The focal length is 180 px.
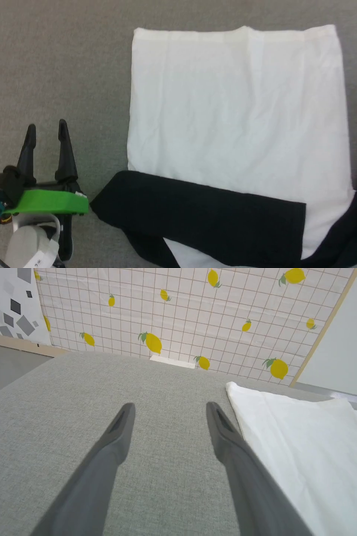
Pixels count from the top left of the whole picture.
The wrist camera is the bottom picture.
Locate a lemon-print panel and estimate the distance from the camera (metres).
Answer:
[187, 313], 0.780 metres

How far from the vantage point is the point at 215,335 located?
32.38 inches

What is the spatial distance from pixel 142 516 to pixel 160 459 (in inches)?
2.24

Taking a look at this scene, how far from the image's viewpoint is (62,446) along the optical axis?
191mm

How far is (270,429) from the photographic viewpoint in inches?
10.30

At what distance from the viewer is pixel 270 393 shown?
35.8 centimetres

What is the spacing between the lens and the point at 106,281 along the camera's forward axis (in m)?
0.735

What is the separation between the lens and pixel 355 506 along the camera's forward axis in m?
0.190

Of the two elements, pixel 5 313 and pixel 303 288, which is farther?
pixel 5 313

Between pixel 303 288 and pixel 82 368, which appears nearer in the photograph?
pixel 82 368

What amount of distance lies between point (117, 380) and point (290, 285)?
2.451 feet

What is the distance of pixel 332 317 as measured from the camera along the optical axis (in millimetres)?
723

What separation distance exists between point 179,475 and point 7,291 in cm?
122.6

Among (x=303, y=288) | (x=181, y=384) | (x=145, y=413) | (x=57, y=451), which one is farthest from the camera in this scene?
(x=303, y=288)

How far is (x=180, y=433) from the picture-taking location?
9.11 inches

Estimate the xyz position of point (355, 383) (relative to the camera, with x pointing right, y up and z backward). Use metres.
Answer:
(0.955, 0.102, -1.027)

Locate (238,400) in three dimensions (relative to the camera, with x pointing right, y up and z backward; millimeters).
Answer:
(96, 3, -303)

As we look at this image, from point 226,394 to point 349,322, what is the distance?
94.4 centimetres
